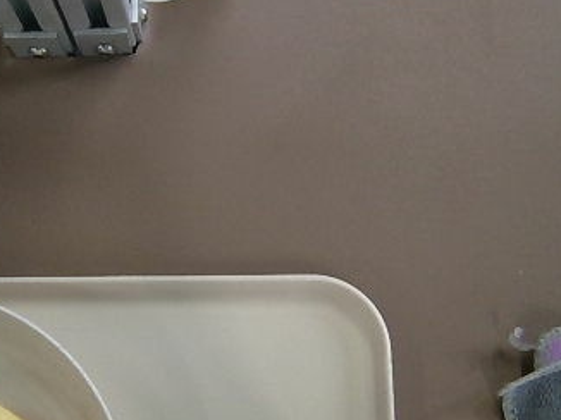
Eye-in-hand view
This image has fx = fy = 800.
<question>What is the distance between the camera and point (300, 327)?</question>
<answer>~36.9 cm</answer>
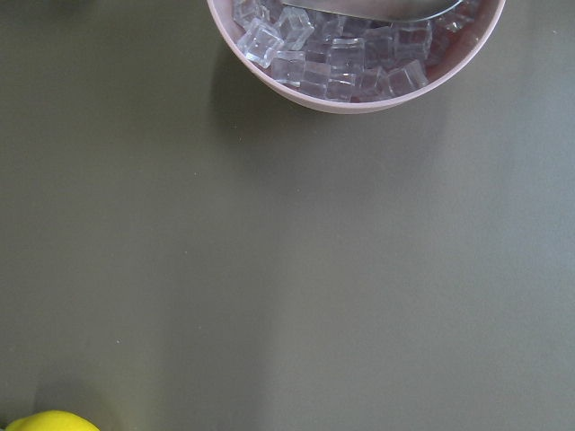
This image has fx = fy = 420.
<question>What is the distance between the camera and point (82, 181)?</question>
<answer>~36.3 cm</answer>
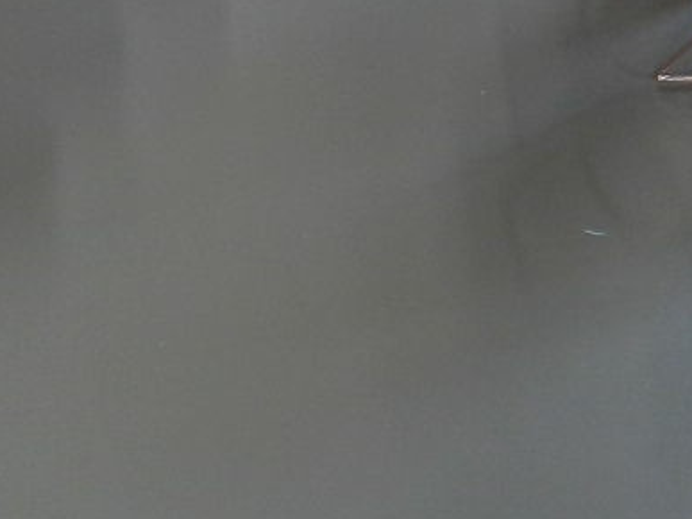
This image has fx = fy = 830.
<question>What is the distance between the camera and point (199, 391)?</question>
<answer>~39.6 cm</answer>
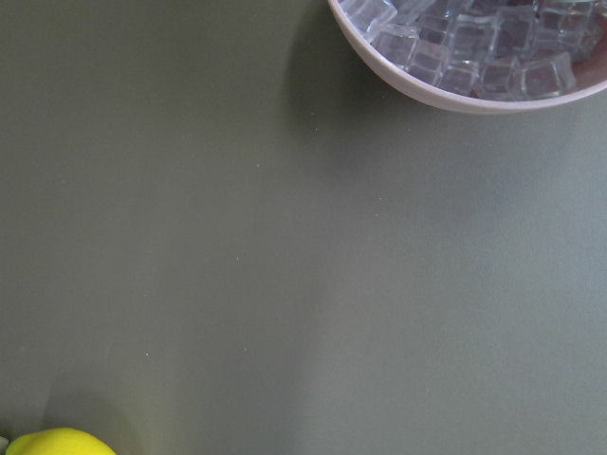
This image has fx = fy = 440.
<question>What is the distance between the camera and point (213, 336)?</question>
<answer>~31.5 cm</answer>
